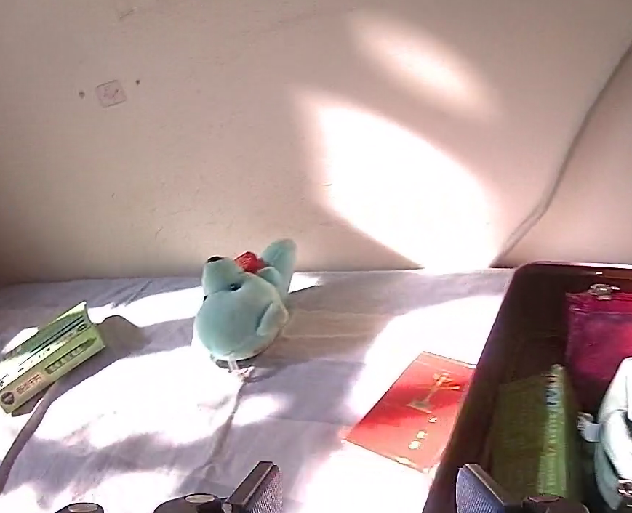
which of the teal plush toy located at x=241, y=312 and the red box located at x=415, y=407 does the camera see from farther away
Depth comparison of the teal plush toy located at x=241, y=312 and the red box located at x=415, y=407: the farther is the teal plush toy.
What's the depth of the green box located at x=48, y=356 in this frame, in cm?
Relative to the camera, the green box located at x=48, y=356 sits at a depth of 45.5 cm.
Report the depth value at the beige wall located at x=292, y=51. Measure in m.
The estimated depth of the beige wall located at x=292, y=51 from the camera is 0.408 m.
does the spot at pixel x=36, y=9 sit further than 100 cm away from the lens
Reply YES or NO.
NO
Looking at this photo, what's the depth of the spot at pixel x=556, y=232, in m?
The spot at pixel x=556, y=232 is at a depth of 0.414 m.
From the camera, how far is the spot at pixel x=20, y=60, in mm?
The spot at pixel x=20, y=60 appears at a camera distance of 498 mm.
